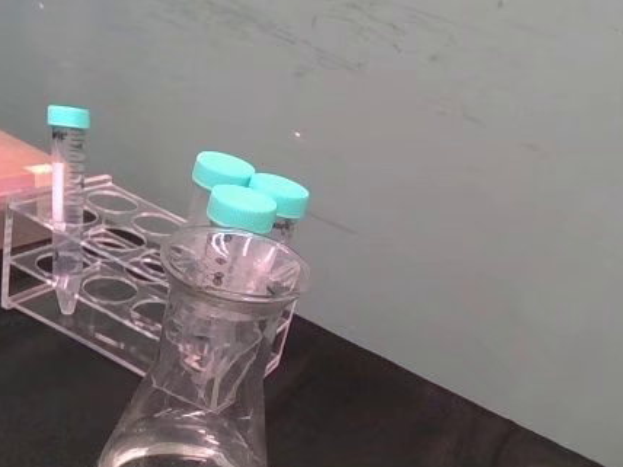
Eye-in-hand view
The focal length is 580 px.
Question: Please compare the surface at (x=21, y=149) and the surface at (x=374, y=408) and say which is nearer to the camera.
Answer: The surface at (x=374, y=408)

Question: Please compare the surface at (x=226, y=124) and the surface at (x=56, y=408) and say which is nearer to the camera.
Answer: The surface at (x=56, y=408)

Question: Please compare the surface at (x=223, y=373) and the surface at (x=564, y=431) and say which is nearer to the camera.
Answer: The surface at (x=223, y=373)

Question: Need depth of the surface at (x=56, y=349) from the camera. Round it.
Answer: ~34cm

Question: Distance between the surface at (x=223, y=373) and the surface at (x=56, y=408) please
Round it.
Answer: ~17cm

